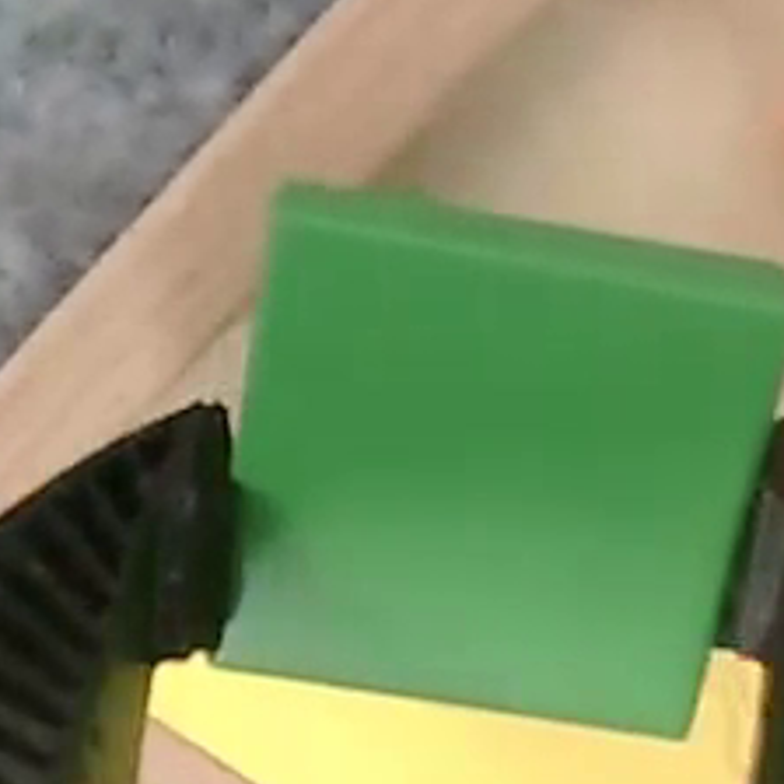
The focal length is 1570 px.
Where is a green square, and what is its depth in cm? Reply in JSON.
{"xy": [505, 425], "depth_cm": 11.0}
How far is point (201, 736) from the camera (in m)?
0.146
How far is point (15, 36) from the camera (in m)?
0.127
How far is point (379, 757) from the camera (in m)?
0.146
